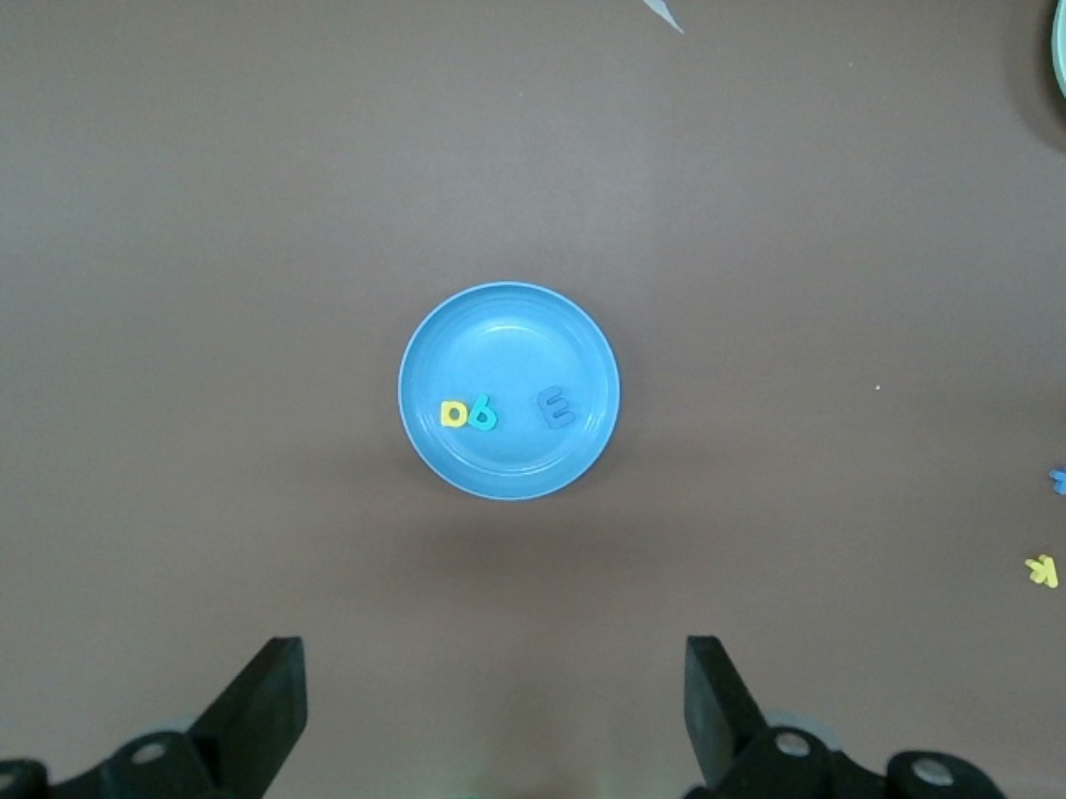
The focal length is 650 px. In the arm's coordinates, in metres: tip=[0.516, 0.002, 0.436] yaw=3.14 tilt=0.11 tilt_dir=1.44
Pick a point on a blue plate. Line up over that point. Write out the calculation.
Blue plate: at (508, 370)
Spot straight below the gripper: (533, 381)
Gap right in the picture ≈ -0.023 m
Gap up in the picture ≈ 0.010 m
Picture right, in the arm's axes = (cos(yaw), sin(yaw)) = (cos(3.14), sin(3.14)) = (-1.000, 0.002)
Picture up, in the arm's axes = (-sin(yaw), cos(yaw)) = (-0.002, -1.000)
Move = gap right × picture right + gap up × picture up = -0.023 × (-1.000, 0.002) + 0.010 × (-0.002, -1.000) = (0.023, -0.010) m
New position = tip + move = (0.516, 0.002) + (0.023, -0.010) = (0.539, -0.008) m
Distance to move = √(0.023² + (-0.010)²) = 0.025 m
Already lined up (within 0.02 m)? 0.025 ≥ 0.02, so no
